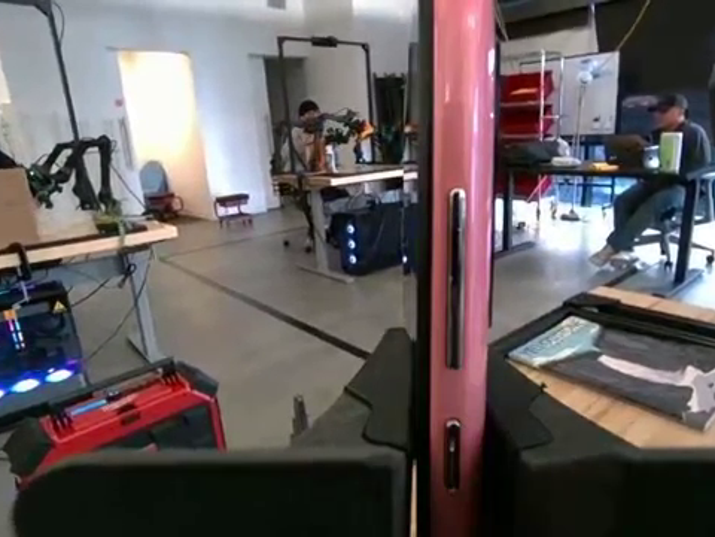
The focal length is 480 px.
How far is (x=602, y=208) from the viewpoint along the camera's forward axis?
15.276ft

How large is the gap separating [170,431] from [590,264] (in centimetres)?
322.2

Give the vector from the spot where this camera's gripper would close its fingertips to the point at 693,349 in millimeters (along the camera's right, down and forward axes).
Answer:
(391, 79, 448)

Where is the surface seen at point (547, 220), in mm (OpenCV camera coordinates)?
(1995, -507, 4941)

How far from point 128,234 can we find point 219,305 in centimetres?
141.9

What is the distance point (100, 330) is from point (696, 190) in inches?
151.66

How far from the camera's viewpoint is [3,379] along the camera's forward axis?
2152 mm

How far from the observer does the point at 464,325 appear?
0.221 feet

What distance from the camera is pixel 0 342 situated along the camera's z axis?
2134mm

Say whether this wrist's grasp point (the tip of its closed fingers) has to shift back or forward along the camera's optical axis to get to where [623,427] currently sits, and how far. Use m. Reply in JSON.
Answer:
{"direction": "forward", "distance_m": 0.337}

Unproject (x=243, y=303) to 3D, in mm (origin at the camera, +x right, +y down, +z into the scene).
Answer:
(-828, 258, 3596)

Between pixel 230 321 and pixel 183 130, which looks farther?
pixel 183 130

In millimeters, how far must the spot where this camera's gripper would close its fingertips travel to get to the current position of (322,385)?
2317

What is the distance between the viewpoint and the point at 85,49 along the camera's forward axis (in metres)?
4.966

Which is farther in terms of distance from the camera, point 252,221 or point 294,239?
point 252,221

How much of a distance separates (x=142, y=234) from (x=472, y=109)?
7.983ft

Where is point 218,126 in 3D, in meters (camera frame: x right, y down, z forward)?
(-1.627, -1.672, 5.789)

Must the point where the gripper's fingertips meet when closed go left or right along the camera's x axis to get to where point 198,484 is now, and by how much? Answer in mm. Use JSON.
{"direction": "left", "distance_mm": 28}

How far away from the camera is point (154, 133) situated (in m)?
5.670

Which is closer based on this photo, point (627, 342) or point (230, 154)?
point (627, 342)

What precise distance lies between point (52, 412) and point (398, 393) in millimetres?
1660

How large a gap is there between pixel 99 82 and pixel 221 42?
140.0 centimetres

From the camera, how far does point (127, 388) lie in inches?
61.25

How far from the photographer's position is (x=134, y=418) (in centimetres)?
141.7

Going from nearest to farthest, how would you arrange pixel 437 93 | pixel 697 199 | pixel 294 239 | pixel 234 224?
pixel 437 93 < pixel 697 199 < pixel 294 239 < pixel 234 224

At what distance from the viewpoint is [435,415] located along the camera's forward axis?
68mm

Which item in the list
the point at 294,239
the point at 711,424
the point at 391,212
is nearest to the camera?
the point at 711,424
